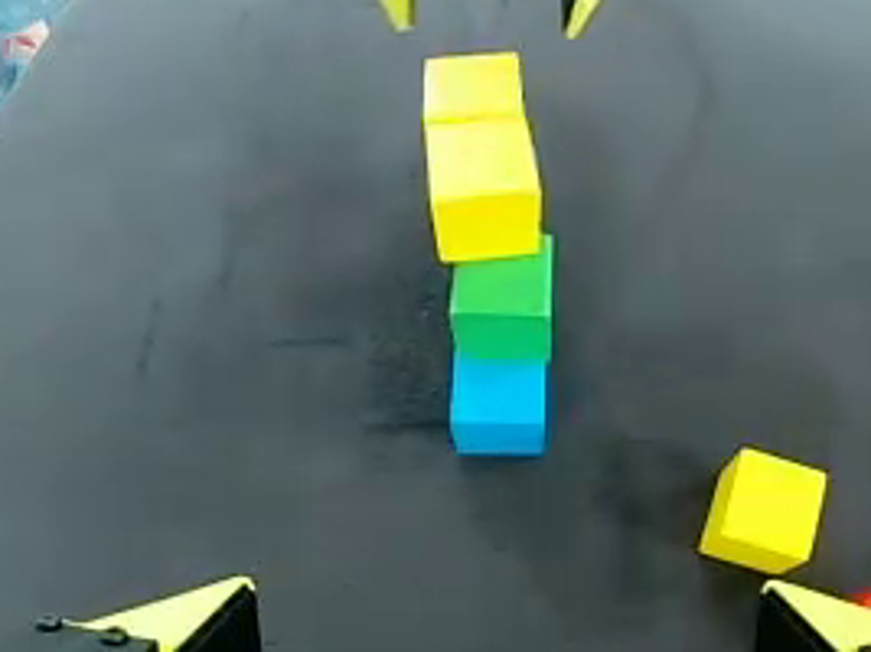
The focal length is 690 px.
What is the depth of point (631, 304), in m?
0.270
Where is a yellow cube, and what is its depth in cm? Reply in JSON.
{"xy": [768, 503], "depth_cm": 20.0}
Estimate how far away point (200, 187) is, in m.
0.310
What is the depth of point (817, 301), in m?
0.268
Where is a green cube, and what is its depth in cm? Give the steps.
Position in the image: (497, 295)
Edge pixels: (451, 298), (552, 298)
Apparent span = 552 − 451 = 101 px
True span ≈ 3.0 cm
Depth = focal length × true span / apparent span = 690 × 3.0 / 101 = 20.5 cm
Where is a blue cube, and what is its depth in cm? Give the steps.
Position in the image: (497, 392)
Edge pixels: (451, 405), (542, 409)
Apparent span = √((542 − 451)² + (409 − 405)²) = 91 px
True span ≈ 2.9 cm
Depth = focal length × true span / apparent span = 690 × 2.9 / 91 = 22.0 cm
